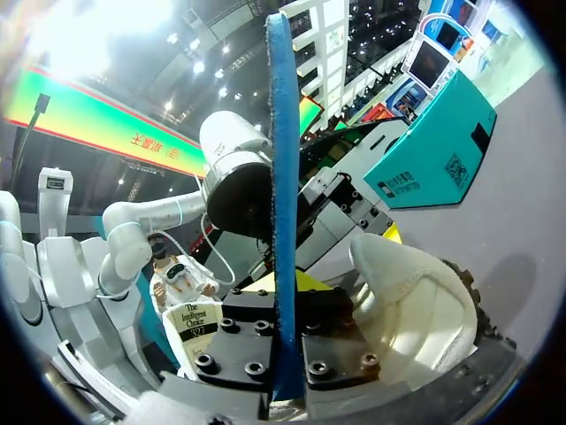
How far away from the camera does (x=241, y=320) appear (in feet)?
0.230

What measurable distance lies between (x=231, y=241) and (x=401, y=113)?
23.123 ft

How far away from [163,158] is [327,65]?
7.002 meters

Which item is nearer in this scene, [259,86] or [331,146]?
[331,146]

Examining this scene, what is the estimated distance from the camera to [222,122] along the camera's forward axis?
274 millimetres

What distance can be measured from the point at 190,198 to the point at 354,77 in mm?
8642

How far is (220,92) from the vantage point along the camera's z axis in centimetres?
499.0

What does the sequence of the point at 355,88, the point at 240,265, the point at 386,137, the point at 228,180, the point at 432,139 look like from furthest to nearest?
the point at 355,88 > the point at 240,265 > the point at 386,137 > the point at 432,139 > the point at 228,180

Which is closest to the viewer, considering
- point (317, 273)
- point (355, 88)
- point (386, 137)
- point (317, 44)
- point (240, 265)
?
point (317, 273)

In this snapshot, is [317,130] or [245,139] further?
[317,130]

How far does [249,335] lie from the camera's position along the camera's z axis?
61 mm

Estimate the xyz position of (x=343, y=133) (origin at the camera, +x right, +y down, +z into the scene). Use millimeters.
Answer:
(819, -1028, 2517)

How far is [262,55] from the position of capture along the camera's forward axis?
15.125 feet

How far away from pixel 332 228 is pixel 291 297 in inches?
99.42

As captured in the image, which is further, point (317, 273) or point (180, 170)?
point (180, 170)

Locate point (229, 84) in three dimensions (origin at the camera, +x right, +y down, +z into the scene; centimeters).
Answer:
(-184.6, -380.9, 492.6)

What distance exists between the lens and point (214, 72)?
14.300 ft

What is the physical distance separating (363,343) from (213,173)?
147mm

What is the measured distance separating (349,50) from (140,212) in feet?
29.025

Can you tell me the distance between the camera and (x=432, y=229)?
0.234m

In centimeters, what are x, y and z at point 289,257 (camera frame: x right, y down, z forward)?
(0.1, 1.9, 6.5)

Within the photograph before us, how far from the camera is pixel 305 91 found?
21.574ft

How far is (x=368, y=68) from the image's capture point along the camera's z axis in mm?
6092
